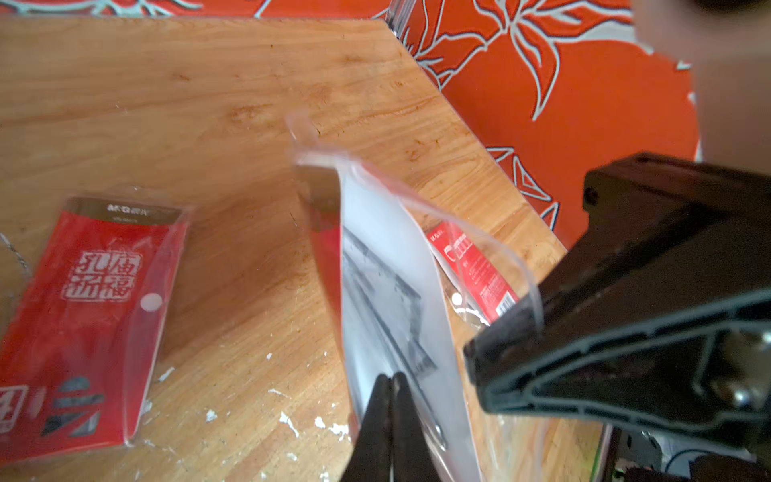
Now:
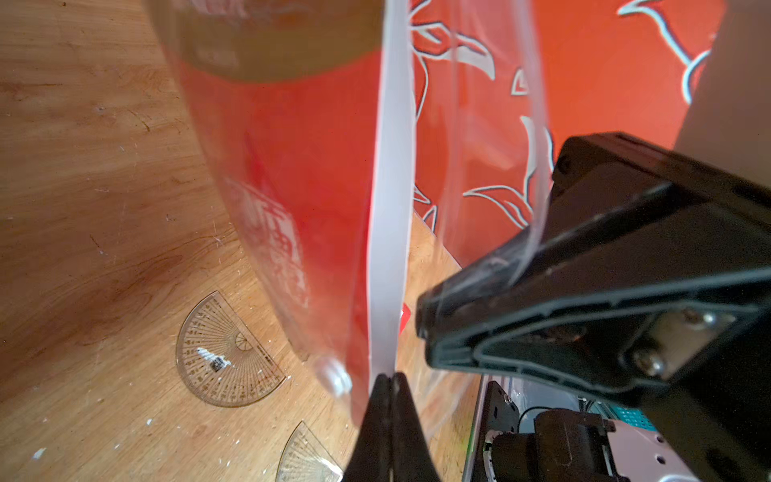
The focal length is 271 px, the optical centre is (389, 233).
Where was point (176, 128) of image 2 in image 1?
[336, 131]
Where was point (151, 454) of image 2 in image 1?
[328, 377]
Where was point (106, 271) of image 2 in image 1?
[299, 239]
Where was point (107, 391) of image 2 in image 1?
[302, 324]
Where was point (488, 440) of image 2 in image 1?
[619, 468]
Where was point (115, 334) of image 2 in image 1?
[305, 285]
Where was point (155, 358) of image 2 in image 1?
[327, 308]
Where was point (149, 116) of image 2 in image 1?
[320, 123]
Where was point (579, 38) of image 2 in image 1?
out of view
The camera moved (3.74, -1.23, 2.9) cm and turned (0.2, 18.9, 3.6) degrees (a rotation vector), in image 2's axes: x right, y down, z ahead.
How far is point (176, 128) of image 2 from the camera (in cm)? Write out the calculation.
Match in image 1: (336, 131)
Lens distortion: small
Without the rotation = (336, 131) rotated by (-0.2, -18.9, -3.6) degrees = (225, 125)
Shift in x = 225 - 176 = 49 px
Pixels from centre = 225 - 389 = -164 px
Depth = (focal length * move right - pixels from centre * move ahead) / shift = (271 * 3.74 - (-164) * 2.9) / 49 = (1013.54 - (-475.6)) / 49 = 1489.14 / 49 = 30.4 cm
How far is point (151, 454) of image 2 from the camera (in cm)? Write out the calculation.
Match in image 1: (328, 377)
Lens distortion: small, but non-square pixels can throw off triangulation
Estimated depth: about 18.0 cm
